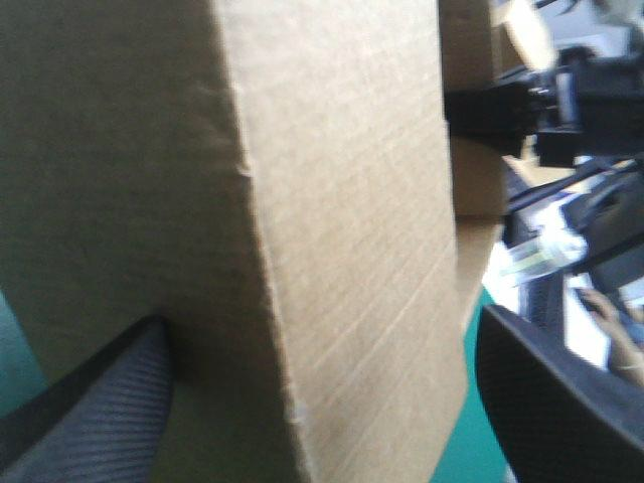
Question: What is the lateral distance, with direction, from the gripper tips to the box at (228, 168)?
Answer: 0.8 in to the left

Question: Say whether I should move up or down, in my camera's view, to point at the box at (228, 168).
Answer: Up

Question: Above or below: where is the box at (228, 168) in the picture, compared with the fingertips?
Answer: Above

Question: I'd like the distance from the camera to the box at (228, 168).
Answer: 3.9 in

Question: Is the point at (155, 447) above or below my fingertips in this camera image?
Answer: Below

